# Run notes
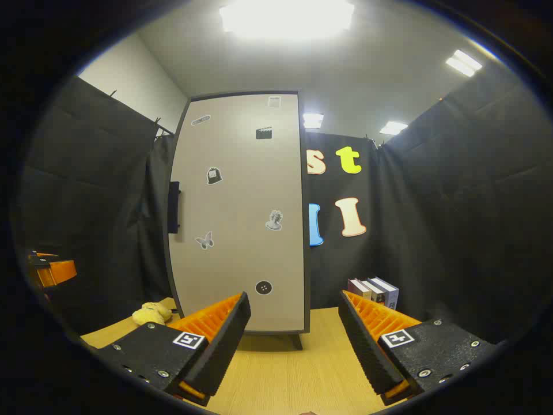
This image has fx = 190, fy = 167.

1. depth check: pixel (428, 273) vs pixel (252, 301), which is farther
Pixel (428, 273) lies farther out.
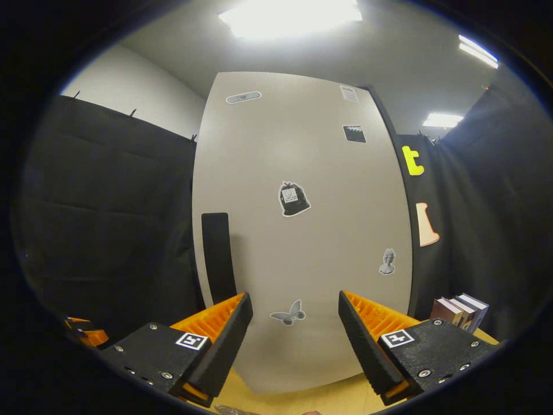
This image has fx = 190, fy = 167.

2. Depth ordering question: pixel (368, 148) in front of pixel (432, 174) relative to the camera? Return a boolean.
True
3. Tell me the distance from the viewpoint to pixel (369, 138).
28.4 centimetres.
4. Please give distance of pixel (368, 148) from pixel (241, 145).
~21.6 centimetres
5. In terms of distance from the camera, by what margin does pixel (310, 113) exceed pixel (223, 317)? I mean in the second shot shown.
Just about 17.6 centimetres.
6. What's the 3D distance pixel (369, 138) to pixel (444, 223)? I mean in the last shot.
Estimated: 87.3 centimetres.
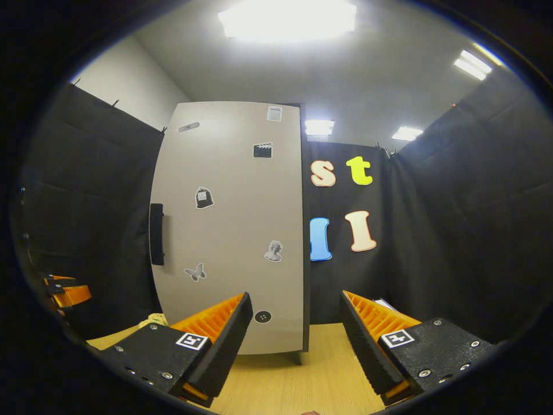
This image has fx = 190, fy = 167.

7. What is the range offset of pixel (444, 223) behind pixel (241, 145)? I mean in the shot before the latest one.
43.0 centimetres farther.
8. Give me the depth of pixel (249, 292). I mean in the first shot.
Pixel (249, 292) sits about 40.5 centimetres away.
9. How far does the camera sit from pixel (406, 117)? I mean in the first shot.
That's 192.8 centimetres.
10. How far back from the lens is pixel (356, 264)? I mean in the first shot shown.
It's roughly 103.2 centimetres from the lens.
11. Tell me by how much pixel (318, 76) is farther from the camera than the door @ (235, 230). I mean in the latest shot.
By about 115.1 centimetres.
